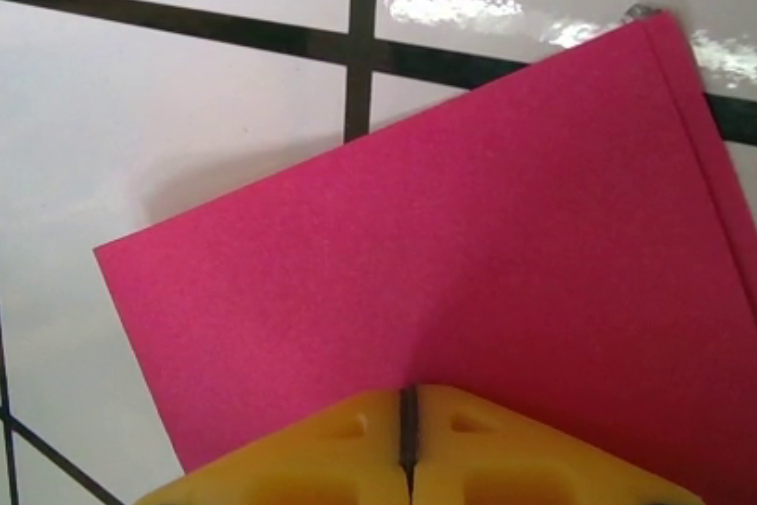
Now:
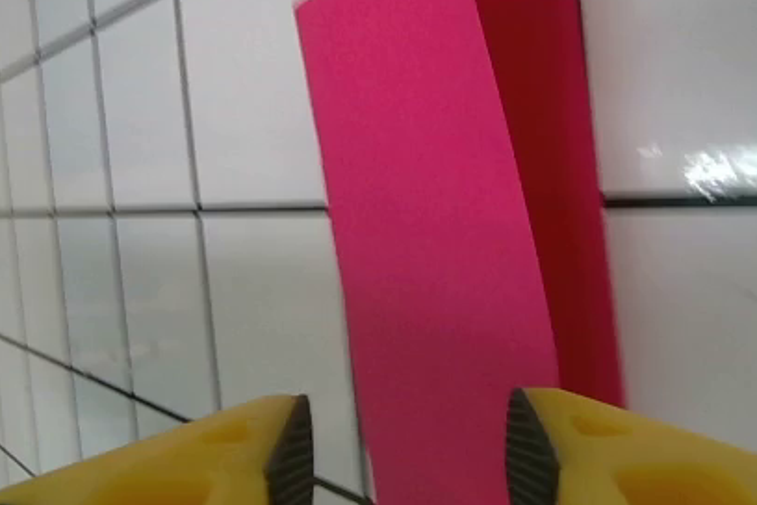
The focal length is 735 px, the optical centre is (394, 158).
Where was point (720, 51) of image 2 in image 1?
out of view
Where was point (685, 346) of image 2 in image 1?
out of view
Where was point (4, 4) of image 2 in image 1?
out of view
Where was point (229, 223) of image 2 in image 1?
[69, 487]
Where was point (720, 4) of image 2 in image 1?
out of view
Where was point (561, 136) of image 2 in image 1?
out of view
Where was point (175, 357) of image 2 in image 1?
out of view
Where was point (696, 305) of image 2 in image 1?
out of view
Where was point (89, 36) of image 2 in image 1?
out of view
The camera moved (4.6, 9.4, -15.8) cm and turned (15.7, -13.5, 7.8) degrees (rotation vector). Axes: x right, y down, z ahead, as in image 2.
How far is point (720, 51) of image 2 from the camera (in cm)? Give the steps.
In image 1: out of view, so can't triangulate
Estimated depth ~ 14.8 cm
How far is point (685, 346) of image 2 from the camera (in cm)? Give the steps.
In image 1: out of view, so can't triangulate
Estimated depth ~ 15.8 cm
